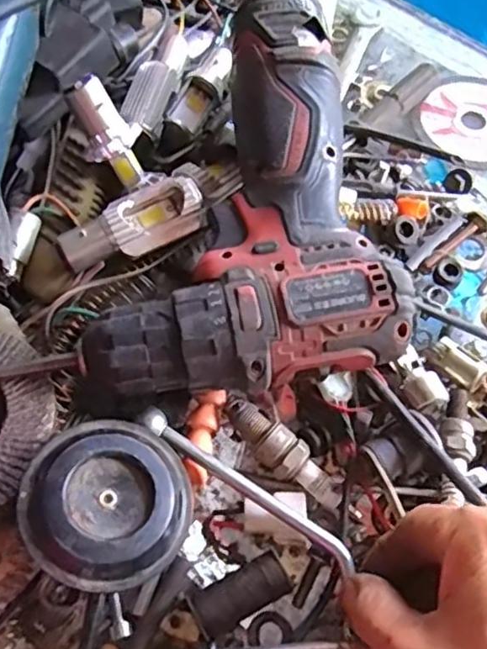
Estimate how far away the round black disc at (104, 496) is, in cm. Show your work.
Endpoints: (16, 506), (193, 506)
Real size: about 7.2 cm
Size in pixels = 193 - 16 = 177 px
Focal length: about 630 px
Distance from the camera = focal length * real size / size in pixels = 630 * 7.2 / 177 = 25.6 cm
